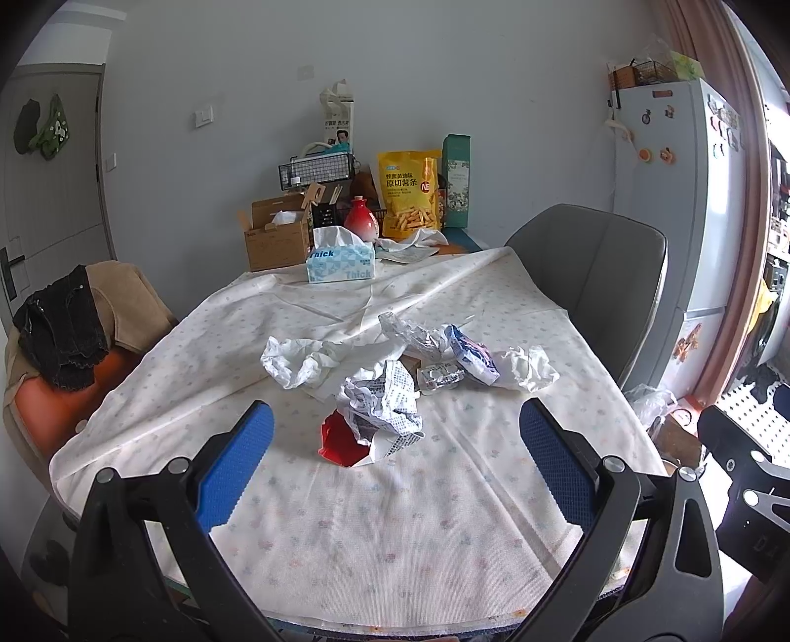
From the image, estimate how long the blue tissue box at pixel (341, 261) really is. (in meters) 0.139 m.
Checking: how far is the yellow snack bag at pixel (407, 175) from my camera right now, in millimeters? 888 mm.
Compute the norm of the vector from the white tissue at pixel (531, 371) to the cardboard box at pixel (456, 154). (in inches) 37.0 in.
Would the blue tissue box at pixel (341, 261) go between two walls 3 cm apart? Nope.
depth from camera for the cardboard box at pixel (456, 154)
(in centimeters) 97.8 cm.
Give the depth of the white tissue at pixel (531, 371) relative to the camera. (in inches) 12.0 in.
